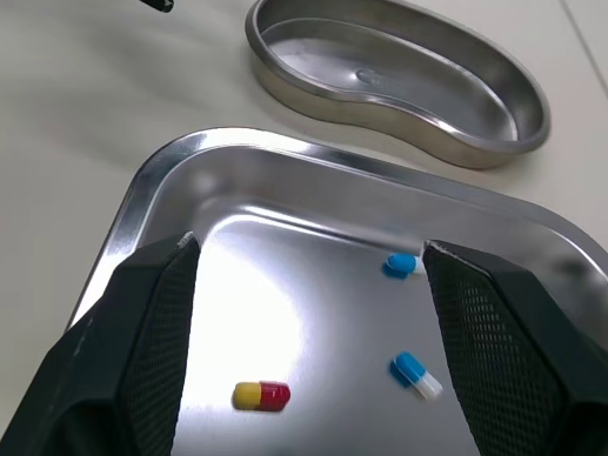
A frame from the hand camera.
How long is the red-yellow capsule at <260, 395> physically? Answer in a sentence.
I make the red-yellow capsule at <260, 395> about 1.9 centimeters.
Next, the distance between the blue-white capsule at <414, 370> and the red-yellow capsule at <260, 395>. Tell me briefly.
6.2 centimeters
